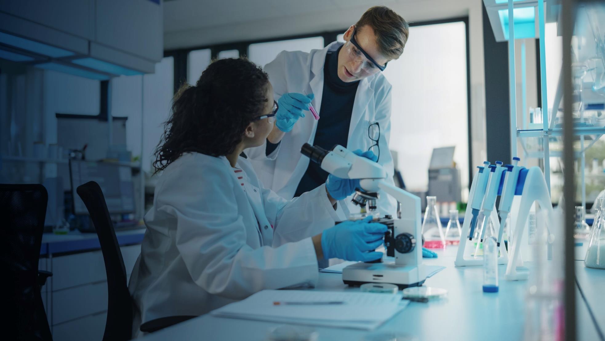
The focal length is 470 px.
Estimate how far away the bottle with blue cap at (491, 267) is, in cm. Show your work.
Edge pixels: (490, 236), (490, 292)
Physical size ≈ 12.7 cm
Size in the image = 292 - 236 = 56 px
Distance from the camera = focal length · physical size / size in the image = 470 · 12.7 / 56 = 106.6 cm
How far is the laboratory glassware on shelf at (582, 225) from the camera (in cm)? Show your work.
Edge pixels: (582, 206), (582, 239)
Physical size ≈ 15.1 cm
Size in the image = 239 - 206 = 33 px
Distance from the camera = focal length · physical size / size in the image = 470 · 15.1 / 33 = 215.1 cm
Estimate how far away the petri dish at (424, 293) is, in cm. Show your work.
Edge pixels: (402, 291), (446, 293)
Physical size ≈ 9.3 cm
Size in the image = √((446 - 402)² + (293 - 291)²) = 44 px
Distance from the camera = focal length · physical size / size in the image = 470 · 9.3 / 44 = 99.3 cm
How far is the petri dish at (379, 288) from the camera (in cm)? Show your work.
Edge pixels: (359, 286), (398, 289)
Physical size ≈ 8.5 cm
Size in the image = √((398 - 359)² + (289 - 286)²) = 39 px
Distance from the camera = focal length · physical size / size in the image = 470 · 8.5 / 39 = 102.4 cm
